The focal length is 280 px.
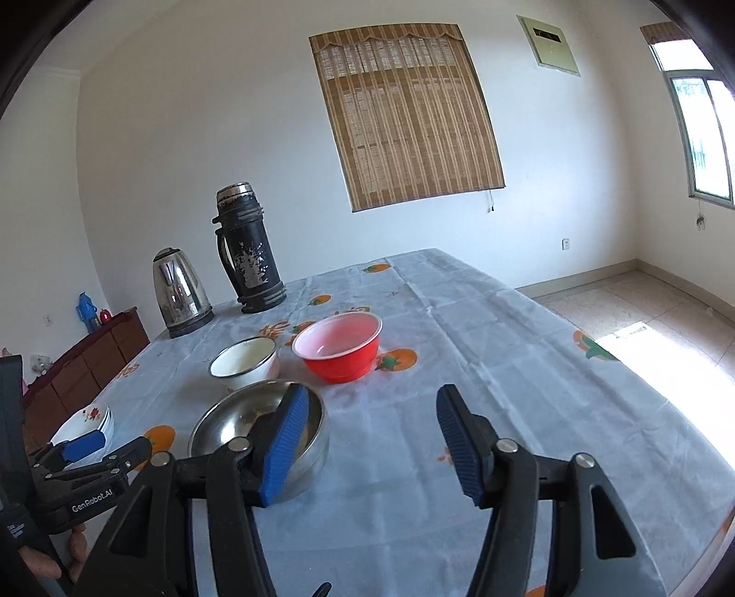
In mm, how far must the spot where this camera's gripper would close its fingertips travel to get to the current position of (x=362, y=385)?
202

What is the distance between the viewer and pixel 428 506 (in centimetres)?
16.9

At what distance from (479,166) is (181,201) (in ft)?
7.431

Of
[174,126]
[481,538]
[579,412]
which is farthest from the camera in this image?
[174,126]

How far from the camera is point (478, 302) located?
17.91 inches

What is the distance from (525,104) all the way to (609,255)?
1680mm

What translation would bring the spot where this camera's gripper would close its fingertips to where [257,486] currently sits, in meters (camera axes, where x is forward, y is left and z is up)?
(-0.067, 0.032, -0.010)

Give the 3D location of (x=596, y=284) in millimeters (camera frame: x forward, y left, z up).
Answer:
(2106, -2213, 315)

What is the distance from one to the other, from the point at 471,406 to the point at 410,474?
0.094 m

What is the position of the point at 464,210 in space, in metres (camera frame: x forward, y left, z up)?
(1.888, -0.689, 0.773)

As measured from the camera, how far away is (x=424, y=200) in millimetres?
1858

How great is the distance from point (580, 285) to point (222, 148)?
3.262 m

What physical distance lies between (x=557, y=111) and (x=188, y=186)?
10.192 feet

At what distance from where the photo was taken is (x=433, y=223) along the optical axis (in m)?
1.917

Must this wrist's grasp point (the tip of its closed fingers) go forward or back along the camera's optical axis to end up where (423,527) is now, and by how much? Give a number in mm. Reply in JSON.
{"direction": "forward", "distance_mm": 24}

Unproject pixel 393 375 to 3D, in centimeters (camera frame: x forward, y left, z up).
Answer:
(32.9, -2.8, -7.0)

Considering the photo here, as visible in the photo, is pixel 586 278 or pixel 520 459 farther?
pixel 586 278

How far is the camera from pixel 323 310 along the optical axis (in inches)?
23.02

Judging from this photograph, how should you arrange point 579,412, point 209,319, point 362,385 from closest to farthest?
point 579,412
point 362,385
point 209,319

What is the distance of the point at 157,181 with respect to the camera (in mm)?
1577

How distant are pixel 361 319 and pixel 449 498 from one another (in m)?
0.259

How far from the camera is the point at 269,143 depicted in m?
1.598

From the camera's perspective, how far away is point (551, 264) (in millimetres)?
2069

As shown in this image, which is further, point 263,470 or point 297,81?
point 297,81

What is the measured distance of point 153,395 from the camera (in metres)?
0.392

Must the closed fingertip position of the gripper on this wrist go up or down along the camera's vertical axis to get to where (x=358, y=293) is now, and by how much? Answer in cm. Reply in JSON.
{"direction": "up", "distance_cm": 8.7}

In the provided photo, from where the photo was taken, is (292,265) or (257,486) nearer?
(257,486)
